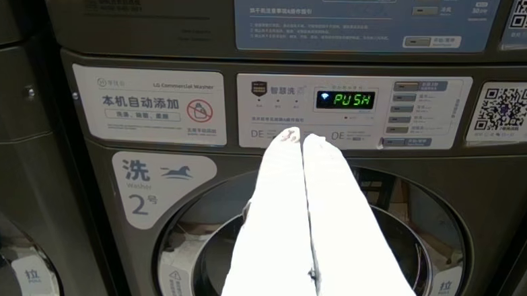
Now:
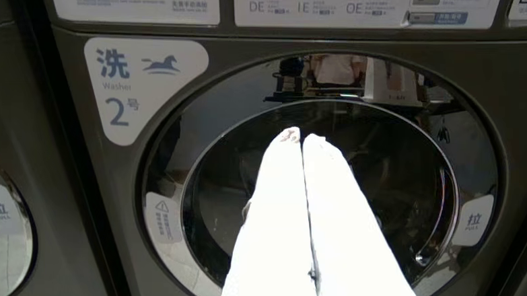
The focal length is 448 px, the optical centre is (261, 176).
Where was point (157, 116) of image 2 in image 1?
[172, 208]
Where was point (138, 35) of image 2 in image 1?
[158, 151]
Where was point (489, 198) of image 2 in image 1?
[458, 268]
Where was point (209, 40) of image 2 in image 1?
[217, 156]
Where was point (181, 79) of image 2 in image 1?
[193, 183]
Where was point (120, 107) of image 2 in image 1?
[141, 201]
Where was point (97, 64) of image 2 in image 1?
[122, 170]
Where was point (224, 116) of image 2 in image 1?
[229, 207]
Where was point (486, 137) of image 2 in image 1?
[452, 224]
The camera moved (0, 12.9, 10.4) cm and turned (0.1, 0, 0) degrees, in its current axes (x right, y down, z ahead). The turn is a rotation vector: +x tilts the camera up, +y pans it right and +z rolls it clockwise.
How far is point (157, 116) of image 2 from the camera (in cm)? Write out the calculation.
Match in image 1: (172, 208)
Lens distortion: small
Corrected for the turn = (172, 208) rotated by (-0.1, 0, 0) degrees = (172, 209)
Disparity in y = 209 - 116 = 93 px
Pixels from centre = 209 - 176 = 33 px
Depth = (focal length * move down - pixels from centre * move ahead) / disparity = (448 * 12.9 - 33 * 10.4) / 93 = (5779.2 - 343.2) / 93 = 5436 / 93 = 58.5 cm
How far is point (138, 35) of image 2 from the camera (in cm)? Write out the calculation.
Match in image 1: (158, 151)
Lens distortion: small
Corrected for the turn = (158, 151) rotated by (-0.1, 0, 0) degrees = (158, 152)
Disparity in y = 152 - 35 = 117 px
Pixels from centre = 152 - 176 = -24 px
Depth = (focal length * move down - pixels from centre * move ahead) / disparity = (448 * 12.9 - (-24) * 10.4) / 117 = (5779.2 - (-249.6)) / 117 = 6028.8 / 117 = 51.5 cm
